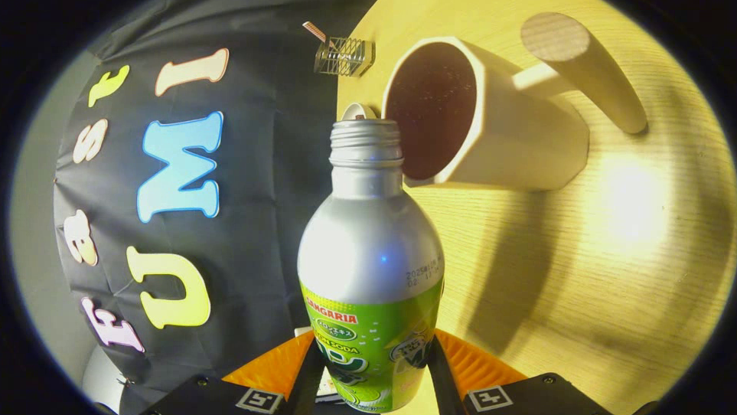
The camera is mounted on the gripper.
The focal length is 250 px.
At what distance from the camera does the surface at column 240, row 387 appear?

6.1 cm

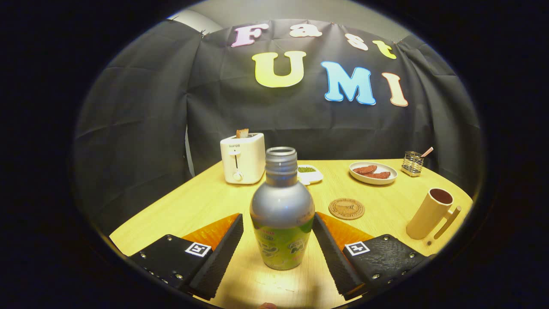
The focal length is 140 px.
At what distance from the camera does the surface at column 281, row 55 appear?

59.9 cm

